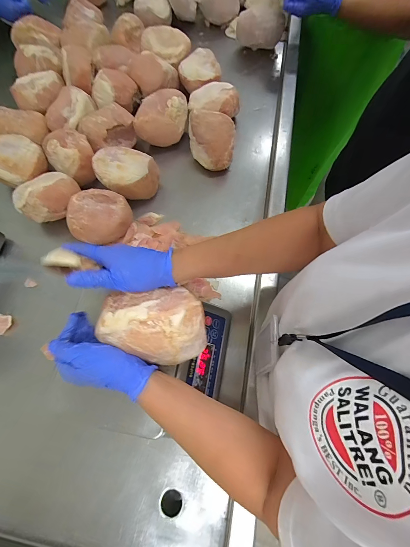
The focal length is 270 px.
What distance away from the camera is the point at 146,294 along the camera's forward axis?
35.7cm

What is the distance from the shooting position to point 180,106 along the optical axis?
0.675m

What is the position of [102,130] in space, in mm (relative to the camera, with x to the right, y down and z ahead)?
(-256, -357, 666)

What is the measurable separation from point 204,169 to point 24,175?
0.435 meters

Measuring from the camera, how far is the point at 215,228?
628 millimetres

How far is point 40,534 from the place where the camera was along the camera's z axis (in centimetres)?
42.1

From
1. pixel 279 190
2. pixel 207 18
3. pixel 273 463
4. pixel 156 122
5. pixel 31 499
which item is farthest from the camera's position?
pixel 207 18

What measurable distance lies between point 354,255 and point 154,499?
49.5cm

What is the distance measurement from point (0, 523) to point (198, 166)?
0.801 metres

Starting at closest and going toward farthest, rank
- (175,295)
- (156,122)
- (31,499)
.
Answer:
(175,295) → (31,499) → (156,122)

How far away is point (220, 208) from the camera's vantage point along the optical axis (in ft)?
2.135

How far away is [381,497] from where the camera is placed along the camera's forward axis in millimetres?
160

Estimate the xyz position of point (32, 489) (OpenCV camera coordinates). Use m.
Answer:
(-0.285, 0.357, 0.439)

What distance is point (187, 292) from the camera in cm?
36.8

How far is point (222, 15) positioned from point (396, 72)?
33.07 inches

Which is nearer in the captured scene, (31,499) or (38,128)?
(31,499)

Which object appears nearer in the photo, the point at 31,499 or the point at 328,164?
the point at 31,499

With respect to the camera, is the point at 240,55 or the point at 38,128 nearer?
the point at 38,128

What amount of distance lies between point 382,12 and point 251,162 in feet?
1.677

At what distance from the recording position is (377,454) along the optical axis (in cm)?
16.3

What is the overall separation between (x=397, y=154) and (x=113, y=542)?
2.779 feet

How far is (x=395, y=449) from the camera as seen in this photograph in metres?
0.154

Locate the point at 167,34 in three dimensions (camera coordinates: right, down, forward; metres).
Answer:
(-0.114, -0.727, 0.810)
